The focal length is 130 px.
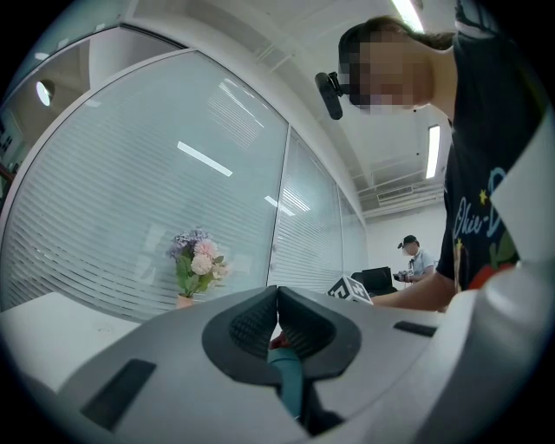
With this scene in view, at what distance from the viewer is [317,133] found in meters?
1.739

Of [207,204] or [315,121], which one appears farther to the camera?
[315,121]

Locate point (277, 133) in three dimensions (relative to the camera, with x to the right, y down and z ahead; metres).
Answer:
(0.003, -0.714, 0.934)

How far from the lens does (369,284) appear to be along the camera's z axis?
108.5cm

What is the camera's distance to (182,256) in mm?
287

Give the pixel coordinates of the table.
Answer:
(65,334)

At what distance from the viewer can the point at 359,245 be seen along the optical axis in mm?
2149

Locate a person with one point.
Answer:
[414, 260]

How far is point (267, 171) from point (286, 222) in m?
0.331

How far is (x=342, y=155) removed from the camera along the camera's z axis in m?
2.458

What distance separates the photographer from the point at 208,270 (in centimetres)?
28.0

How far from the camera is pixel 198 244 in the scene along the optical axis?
0.295 m

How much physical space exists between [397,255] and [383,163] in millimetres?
2081

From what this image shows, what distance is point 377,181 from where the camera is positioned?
2.657 metres

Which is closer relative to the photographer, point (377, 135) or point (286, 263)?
point (286, 263)

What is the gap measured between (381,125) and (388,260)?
2819 mm

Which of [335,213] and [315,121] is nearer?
[335,213]

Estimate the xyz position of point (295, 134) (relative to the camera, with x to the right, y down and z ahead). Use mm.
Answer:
(176, -869, 1159)

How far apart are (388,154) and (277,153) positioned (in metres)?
2.749
